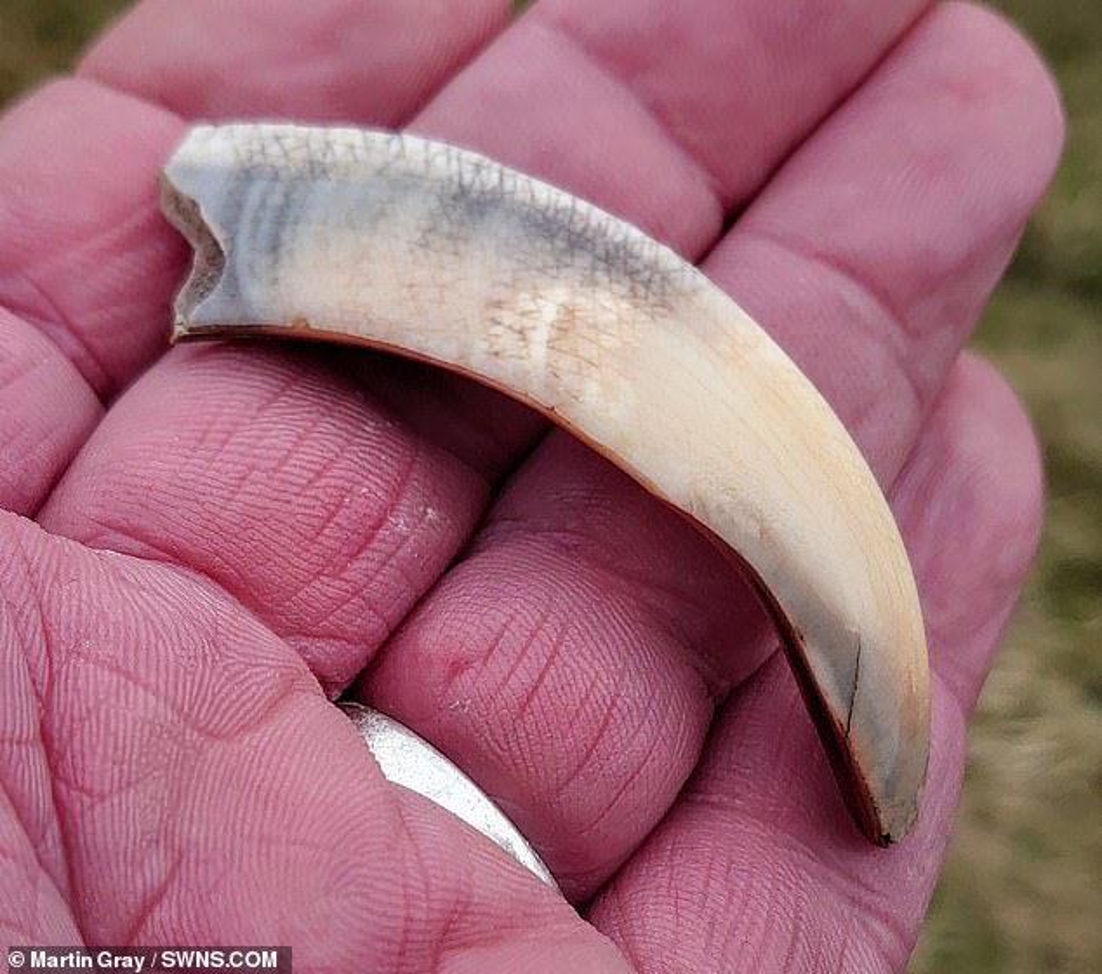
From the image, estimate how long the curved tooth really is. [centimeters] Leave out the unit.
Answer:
5.9
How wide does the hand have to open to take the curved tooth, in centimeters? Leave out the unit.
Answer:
1.4
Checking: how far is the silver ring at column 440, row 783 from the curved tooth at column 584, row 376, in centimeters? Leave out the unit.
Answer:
2.9
